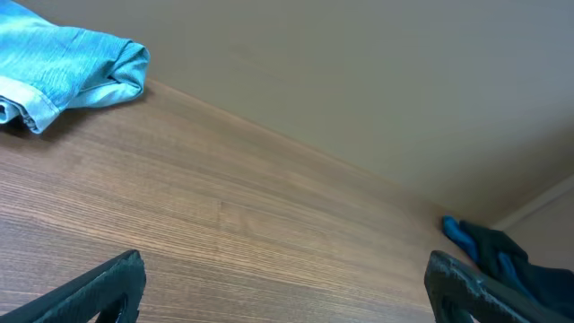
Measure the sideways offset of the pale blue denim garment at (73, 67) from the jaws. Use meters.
0.261 meters left.
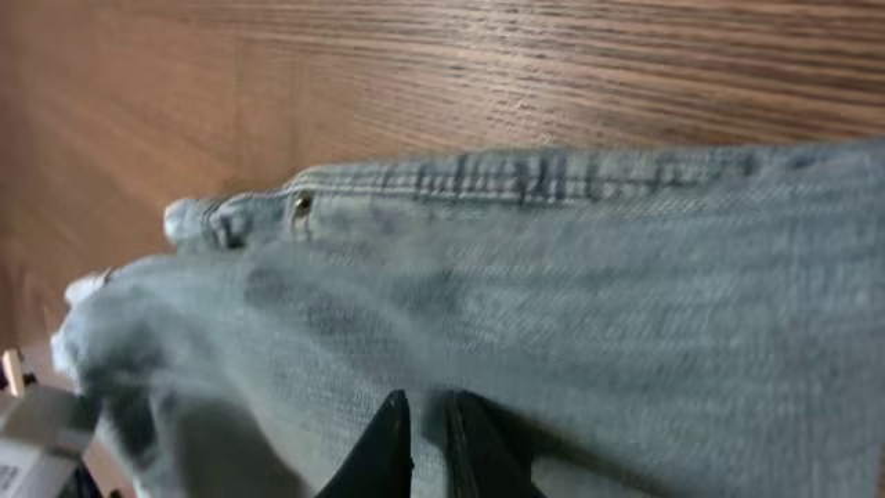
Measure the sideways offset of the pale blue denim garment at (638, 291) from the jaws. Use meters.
0.048 meters right.
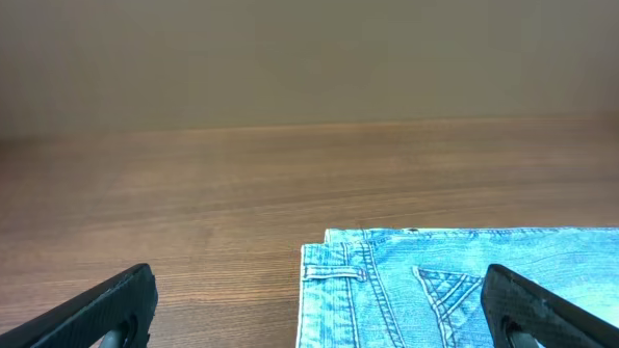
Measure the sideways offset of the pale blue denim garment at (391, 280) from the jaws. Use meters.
0.057 meters right.
